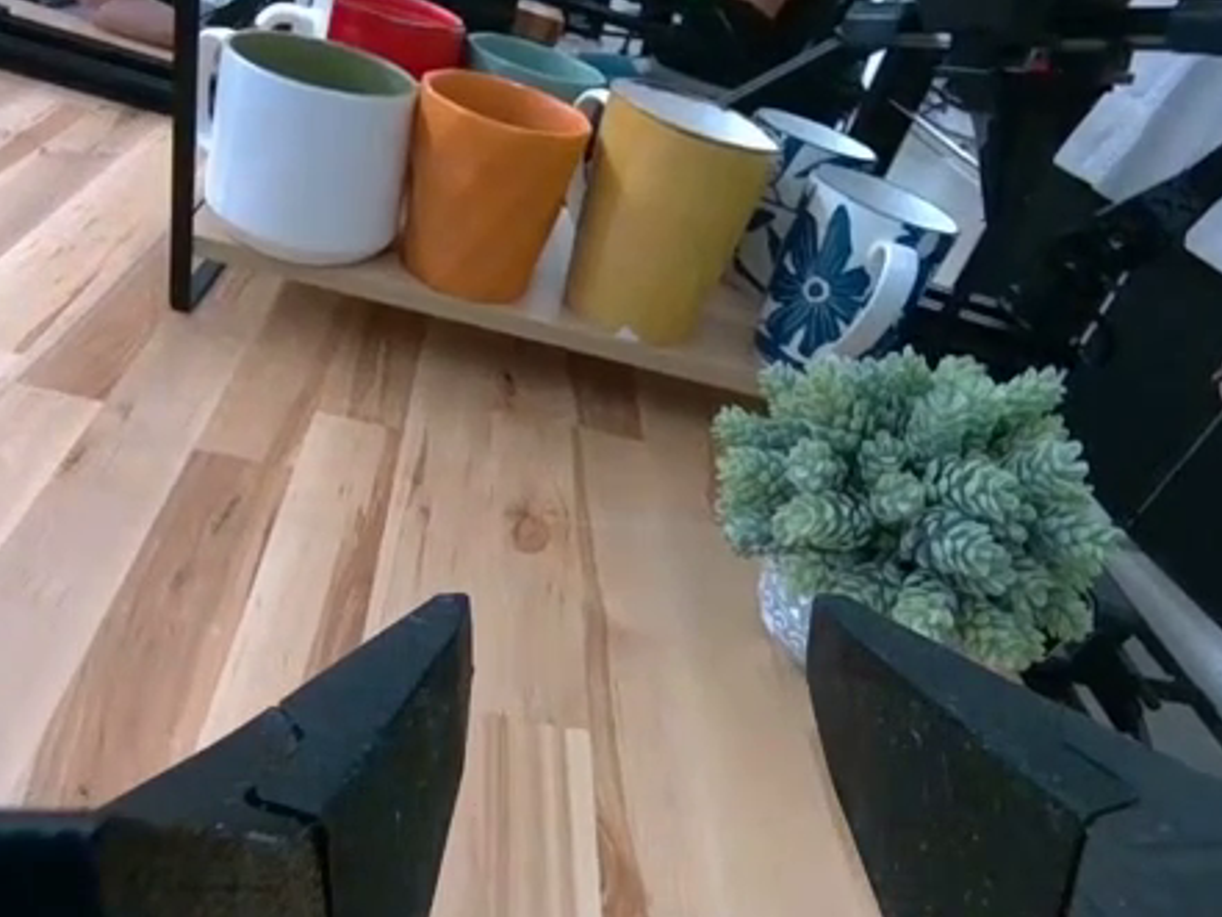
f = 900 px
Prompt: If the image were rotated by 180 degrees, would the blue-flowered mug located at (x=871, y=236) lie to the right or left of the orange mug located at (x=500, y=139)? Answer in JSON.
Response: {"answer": "left"}

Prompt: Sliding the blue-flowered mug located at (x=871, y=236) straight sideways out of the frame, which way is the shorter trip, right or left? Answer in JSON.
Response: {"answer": "right"}

